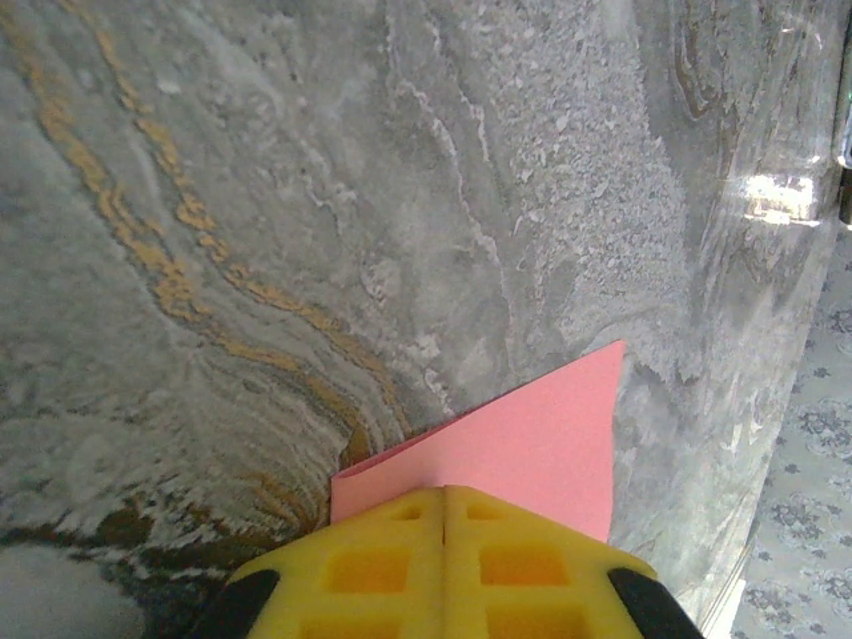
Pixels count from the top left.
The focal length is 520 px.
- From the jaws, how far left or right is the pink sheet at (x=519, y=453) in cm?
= 1.8 right
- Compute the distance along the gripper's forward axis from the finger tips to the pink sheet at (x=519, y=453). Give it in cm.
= 2.3
